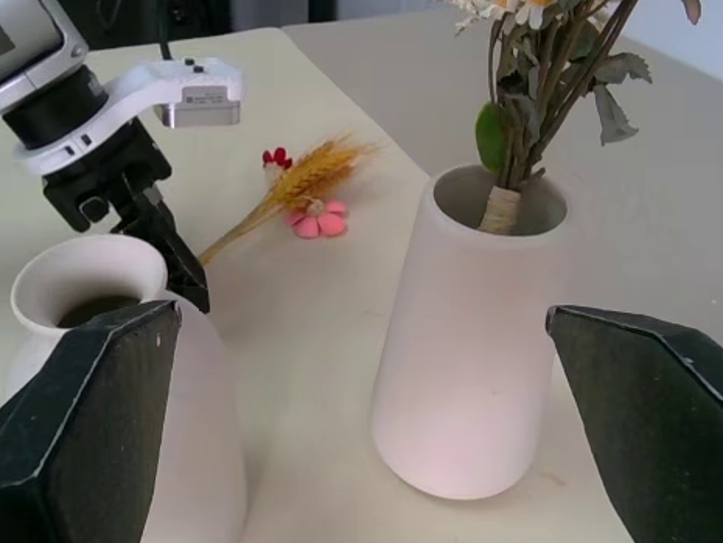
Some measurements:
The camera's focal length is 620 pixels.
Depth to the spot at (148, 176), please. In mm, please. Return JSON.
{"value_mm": 308}
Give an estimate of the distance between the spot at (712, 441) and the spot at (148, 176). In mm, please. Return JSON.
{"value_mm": 289}
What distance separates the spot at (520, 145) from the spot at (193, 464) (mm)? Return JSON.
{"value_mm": 157}
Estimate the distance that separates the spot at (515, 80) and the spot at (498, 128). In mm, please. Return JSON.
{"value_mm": 19}
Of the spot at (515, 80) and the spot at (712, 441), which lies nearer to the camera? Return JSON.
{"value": "spot at (712, 441)"}
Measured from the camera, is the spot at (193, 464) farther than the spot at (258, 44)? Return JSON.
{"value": false}
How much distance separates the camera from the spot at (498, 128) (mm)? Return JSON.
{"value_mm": 218}
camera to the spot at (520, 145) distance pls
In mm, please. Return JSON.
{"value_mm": 220}
